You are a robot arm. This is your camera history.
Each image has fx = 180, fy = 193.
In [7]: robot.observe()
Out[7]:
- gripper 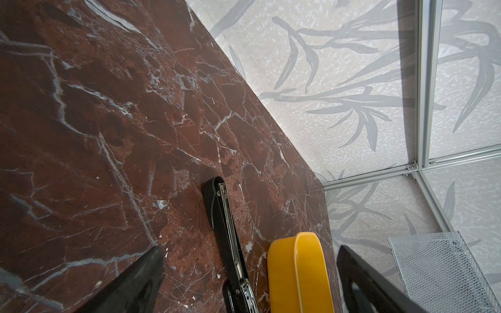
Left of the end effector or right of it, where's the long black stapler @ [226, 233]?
Left.

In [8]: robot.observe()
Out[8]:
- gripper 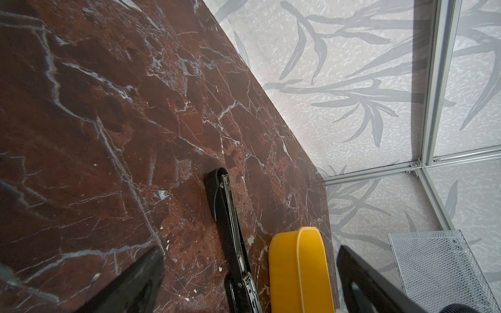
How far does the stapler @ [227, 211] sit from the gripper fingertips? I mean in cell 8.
~143 millimetres.

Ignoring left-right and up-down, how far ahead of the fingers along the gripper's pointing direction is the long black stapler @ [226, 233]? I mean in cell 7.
~108 millimetres.

